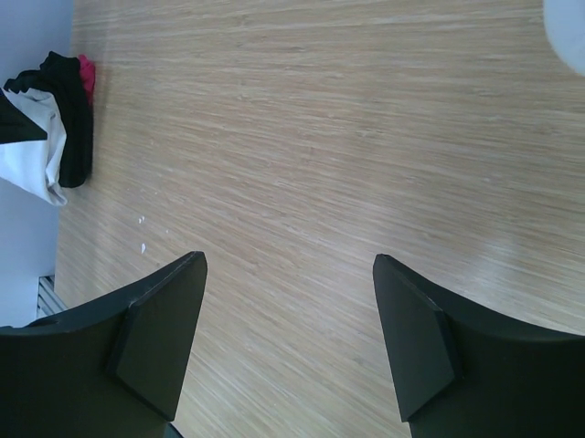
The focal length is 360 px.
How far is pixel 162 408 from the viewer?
4.09 inches

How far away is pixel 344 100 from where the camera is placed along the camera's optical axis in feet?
1.02

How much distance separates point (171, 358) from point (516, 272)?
0.22 m

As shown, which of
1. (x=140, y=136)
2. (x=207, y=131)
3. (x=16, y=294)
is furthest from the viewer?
(x=16, y=294)

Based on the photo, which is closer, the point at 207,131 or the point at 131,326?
the point at 131,326

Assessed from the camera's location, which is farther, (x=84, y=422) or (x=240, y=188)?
(x=240, y=188)

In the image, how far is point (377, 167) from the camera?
29.5 cm

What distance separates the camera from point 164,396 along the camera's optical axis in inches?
4.18

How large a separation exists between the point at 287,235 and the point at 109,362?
0.28m

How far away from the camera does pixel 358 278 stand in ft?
1.01

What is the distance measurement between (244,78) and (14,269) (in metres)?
0.74

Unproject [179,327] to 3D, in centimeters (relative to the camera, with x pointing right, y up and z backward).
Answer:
(-3.8, -3.6, -11.8)

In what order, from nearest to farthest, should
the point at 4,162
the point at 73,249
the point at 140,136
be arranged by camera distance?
1. the point at 140,136
2. the point at 4,162
3. the point at 73,249

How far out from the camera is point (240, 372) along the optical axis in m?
0.41

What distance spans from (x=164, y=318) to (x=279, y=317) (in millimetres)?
274

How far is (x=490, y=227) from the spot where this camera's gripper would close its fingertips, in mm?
168

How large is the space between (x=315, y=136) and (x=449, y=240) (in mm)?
149

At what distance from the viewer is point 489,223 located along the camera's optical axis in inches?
9.63

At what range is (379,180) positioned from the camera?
29.4cm

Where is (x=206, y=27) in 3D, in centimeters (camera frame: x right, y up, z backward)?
(-10.5, 22.8, -42.4)

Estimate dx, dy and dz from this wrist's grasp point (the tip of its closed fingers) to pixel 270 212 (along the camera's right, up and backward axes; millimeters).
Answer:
(-22, 25, -221)

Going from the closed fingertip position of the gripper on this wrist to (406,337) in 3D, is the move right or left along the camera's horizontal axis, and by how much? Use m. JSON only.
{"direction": "right", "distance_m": 0.037}

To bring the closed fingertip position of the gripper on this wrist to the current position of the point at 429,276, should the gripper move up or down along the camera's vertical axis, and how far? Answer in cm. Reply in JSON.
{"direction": "down", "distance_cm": 2.6}

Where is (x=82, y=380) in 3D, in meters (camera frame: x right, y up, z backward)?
(-0.039, -0.030, -0.065)

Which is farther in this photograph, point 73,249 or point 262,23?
point 73,249

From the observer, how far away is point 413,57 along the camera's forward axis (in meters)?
0.27

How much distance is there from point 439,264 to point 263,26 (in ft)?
0.95
